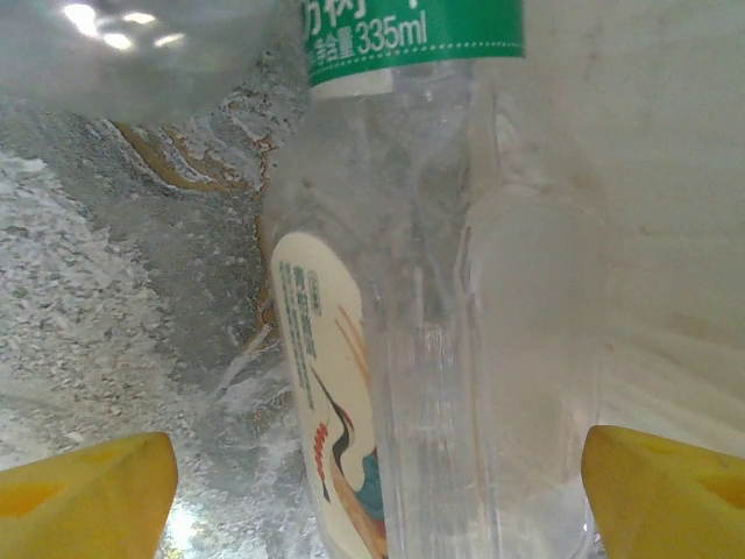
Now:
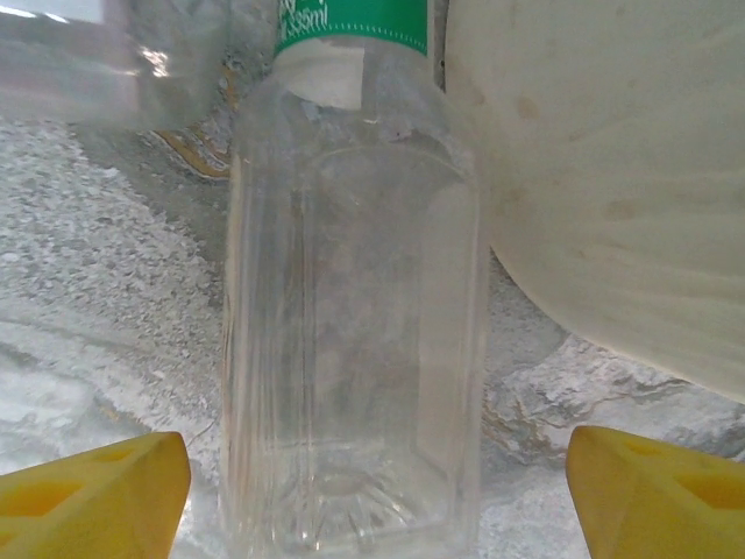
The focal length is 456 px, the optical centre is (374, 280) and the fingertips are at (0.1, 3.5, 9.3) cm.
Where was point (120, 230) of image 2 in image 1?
[40, 246]
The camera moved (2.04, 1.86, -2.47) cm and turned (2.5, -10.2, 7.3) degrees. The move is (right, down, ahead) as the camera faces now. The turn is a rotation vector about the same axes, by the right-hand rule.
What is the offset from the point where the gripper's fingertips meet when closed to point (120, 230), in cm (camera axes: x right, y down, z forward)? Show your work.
Match in image 1: (40, 246)
Lens distortion: small
With the camera's turn undone = (40, 246) rotated by (-2.5, 10.2, -7.3) degrees = (151, 302)
Disparity in y = 302 - 230 = 72 px
Pixels from centre = 302 - 280 = 22 px
Depth = (focal length * move down - pixels from centre * move ahead) / disparity = (456 * 1.86 - 22 * (-2.47)) / 72 = (848.16 - (-54.34)) / 72 = 902.5 / 72 = 12.5 cm
Right of the camera = (x - centre x) * depth / focal length = (120 - 374) * 12.5 / 456 = -7.0 cm
Down from the camera = (y - centre y) * depth / focal length = (230 - 280) * 12.5 / 456 = -1.4 cm
From the fingertips = (right, down, depth) - fingertips = (-7.0, -1.4, 12.5) - (0.1, 3.5, 9.3) = (-7.1, -4.9, 3.2) cm
Between the fingers? no
